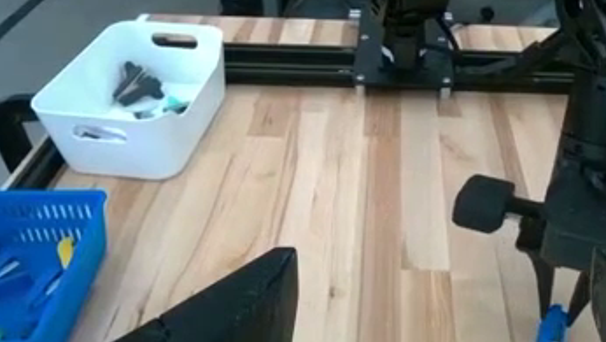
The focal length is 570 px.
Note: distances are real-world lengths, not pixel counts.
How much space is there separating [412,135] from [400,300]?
0.231m

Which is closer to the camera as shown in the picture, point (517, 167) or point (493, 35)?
point (517, 167)

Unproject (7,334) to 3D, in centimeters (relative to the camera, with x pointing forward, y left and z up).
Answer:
(47.7, 22.4, -12.6)

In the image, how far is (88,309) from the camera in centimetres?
49.6

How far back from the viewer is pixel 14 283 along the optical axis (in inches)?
20.32

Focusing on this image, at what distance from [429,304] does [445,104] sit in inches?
11.90

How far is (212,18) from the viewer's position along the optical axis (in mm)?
894

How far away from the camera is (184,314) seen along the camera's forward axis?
7.8cm

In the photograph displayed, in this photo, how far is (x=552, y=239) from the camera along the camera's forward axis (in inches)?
13.42

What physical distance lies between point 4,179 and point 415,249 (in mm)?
1775

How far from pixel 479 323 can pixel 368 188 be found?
186mm

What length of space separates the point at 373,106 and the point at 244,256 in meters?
0.268

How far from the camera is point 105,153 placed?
0.599 m

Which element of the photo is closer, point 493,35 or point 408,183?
point 408,183

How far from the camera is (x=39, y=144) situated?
25.31 inches

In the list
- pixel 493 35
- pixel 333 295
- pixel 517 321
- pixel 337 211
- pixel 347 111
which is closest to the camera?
pixel 517 321

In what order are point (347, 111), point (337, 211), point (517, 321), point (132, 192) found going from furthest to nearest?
point (347, 111)
point (132, 192)
point (337, 211)
point (517, 321)

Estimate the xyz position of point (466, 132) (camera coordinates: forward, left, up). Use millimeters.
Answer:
(640, -191, 45)

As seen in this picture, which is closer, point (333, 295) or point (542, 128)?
point (333, 295)

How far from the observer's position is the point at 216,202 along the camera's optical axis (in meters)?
0.583

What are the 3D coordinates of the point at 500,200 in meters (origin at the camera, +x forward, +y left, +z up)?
(0.405, -0.147, -0.022)

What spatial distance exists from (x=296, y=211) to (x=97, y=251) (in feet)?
0.580

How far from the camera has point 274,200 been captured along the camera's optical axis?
57.6 cm
